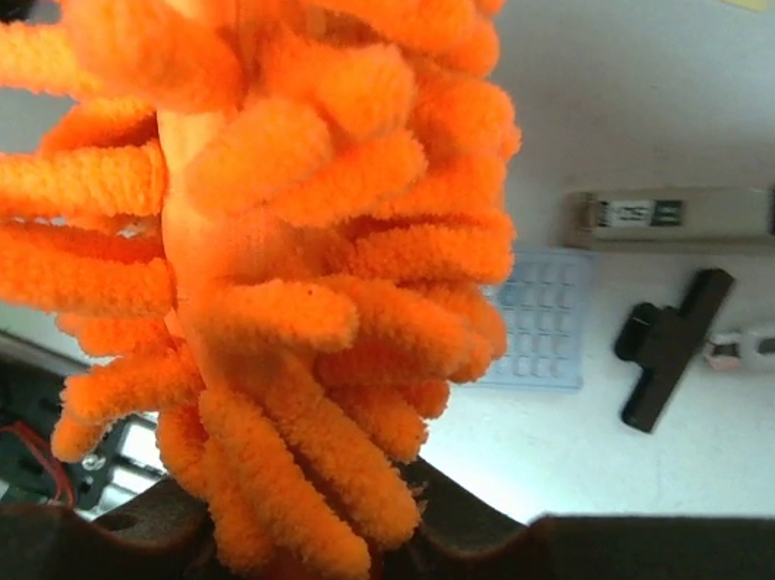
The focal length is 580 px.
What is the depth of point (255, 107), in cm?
6.4
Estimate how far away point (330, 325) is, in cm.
6.6
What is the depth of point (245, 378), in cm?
7.5
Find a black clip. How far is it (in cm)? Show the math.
Pixel: (662, 339)
Endpoints: (628, 319), (692, 357)
Span in pixels = sqrt((692 - 628)^2 + (357 - 319)^2) = 74 px
Physical span: about 4.2 cm
Distance = focal length * physical span / span in pixels = 580 * 4.2 / 74 = 32.9 cm
